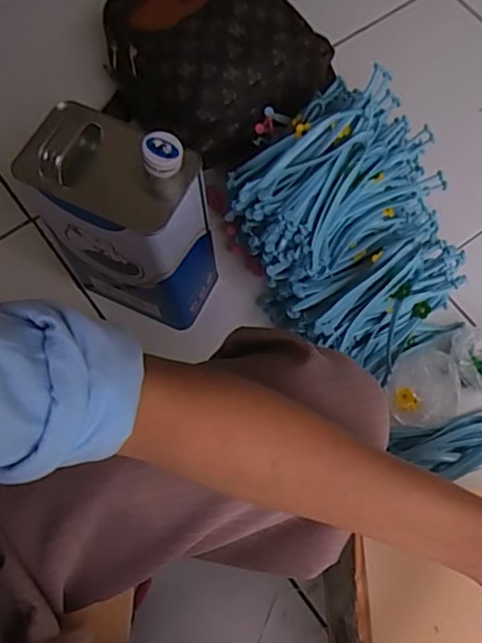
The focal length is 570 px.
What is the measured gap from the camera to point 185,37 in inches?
29.28

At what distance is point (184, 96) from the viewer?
2.460 ft

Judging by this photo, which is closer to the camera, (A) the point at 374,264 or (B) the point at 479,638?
(B) the point at 479,638

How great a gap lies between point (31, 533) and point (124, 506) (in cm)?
8.2

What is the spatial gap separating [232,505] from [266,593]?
1.173 ft

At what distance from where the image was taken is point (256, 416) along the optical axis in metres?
0.292

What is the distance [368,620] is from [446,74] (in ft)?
2.638

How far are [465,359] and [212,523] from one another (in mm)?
441

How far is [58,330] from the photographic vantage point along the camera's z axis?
0.260 meters

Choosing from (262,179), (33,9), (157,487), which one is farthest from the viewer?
(33,9)

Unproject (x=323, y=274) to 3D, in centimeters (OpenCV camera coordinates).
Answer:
(10.5, -5.4, 70.1)

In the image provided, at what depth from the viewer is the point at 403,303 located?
676 mm

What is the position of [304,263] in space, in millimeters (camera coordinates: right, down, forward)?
(79, -65, 684)

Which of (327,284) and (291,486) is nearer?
(291,486)

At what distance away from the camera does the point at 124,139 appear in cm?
58.7

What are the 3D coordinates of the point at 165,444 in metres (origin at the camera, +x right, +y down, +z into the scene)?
(-0.038, 0.066, 0.295)

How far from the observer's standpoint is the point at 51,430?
0.254 m

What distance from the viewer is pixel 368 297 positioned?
67.6 centimetres

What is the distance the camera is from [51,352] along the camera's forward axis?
0.850 ft

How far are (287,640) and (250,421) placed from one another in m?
0.441

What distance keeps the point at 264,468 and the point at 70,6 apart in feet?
2.942

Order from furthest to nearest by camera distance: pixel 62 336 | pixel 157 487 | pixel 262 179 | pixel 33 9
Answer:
pixel 33 9
pixel 262 179
pixel 157 487
pixel 62 336

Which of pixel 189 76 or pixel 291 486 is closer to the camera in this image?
pixel 291 486
